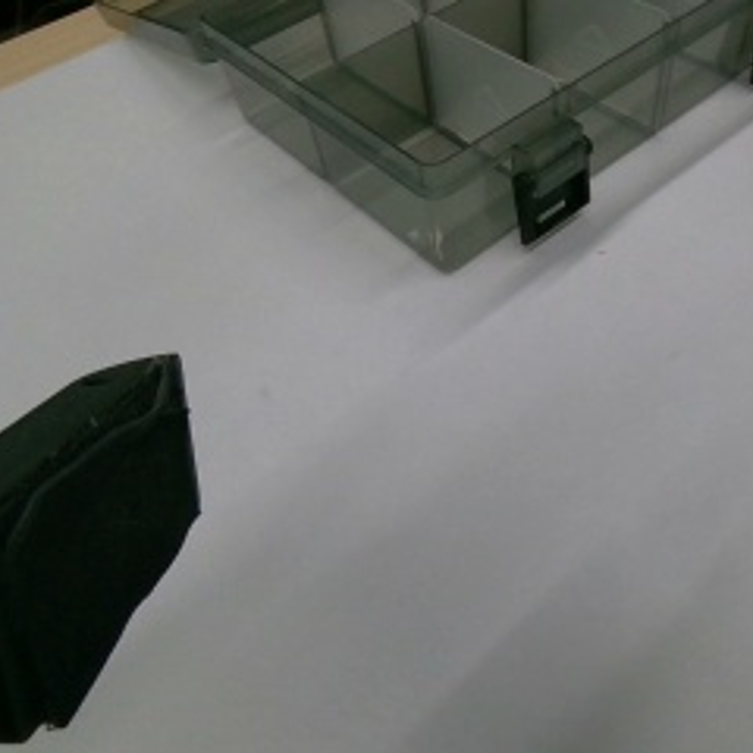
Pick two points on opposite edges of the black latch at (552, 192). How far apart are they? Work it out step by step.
True span ≈ 2.9 cm
Edge pixels: (552, 130), (552, 227)
Apparent span = 227 - 130 = 97 px
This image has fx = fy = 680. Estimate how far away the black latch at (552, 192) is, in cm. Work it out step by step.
Distance from the camera = focal length × true span / apparent span = 680 × 2.9 / 97 = 20.3 cm
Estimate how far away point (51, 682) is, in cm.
6.3
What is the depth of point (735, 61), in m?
0.248
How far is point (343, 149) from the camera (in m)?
0.208
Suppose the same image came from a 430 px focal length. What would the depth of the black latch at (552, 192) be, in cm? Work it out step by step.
Distance from the camera = focal length × true span / apparent span = 430 × 2.9 / 97 = 12.9 cm
